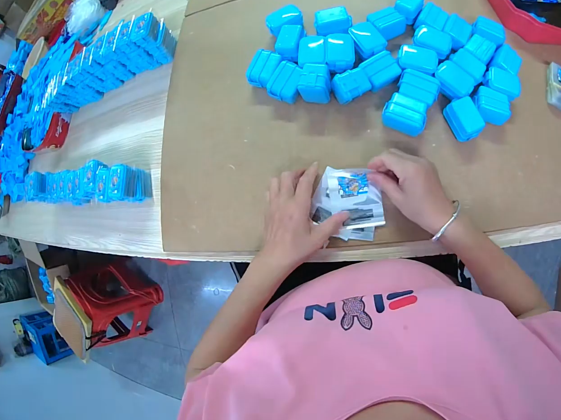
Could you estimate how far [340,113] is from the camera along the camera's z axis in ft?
1.297

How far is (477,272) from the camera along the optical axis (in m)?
0.285

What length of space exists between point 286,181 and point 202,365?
28.7 cm

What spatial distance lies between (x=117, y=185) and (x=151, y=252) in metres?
0.147

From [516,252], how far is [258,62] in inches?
49.17

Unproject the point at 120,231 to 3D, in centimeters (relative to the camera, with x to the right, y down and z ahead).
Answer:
(-34.9, 4.8, 52.6)

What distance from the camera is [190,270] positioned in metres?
1.307

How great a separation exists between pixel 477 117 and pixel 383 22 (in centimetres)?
21.2

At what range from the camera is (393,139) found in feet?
1.211

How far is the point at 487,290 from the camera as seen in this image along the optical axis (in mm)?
278

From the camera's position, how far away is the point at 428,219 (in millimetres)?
302

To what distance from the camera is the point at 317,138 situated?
40.2 centimetres

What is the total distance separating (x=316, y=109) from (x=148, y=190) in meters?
0.346

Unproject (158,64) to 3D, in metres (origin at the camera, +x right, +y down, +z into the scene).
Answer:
(-0.282, -0.306, 0.502)

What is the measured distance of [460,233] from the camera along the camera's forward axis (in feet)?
0.933

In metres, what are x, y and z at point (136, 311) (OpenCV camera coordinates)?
(-0.748, 0.509, 1.198)

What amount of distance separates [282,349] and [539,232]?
42.8 centimetres

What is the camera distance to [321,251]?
1.311 feet
